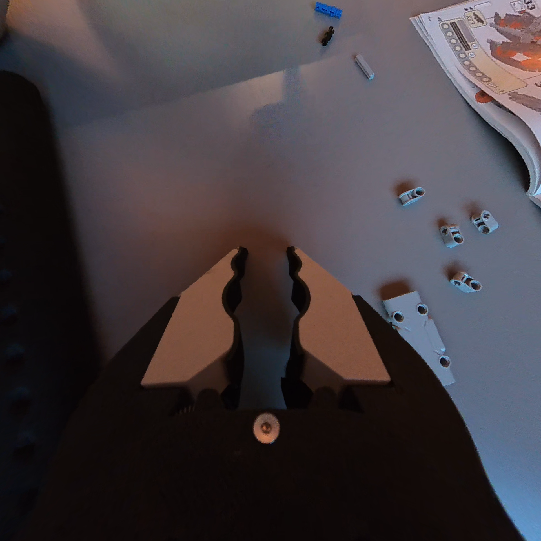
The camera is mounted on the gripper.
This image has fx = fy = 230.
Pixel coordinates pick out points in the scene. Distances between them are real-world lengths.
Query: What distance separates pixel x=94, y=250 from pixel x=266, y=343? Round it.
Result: 13 cm
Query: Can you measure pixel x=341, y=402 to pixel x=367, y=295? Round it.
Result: 10 cm
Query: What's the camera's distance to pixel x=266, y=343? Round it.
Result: 14 cm
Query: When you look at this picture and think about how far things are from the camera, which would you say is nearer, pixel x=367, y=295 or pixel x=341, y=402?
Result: pixel x=341, y=402
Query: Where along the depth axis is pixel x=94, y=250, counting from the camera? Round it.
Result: 15 cm
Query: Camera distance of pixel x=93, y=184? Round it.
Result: 16 cm
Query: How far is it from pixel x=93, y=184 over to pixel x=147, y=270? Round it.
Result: 8 cm
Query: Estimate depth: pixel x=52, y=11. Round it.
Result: 19 cm
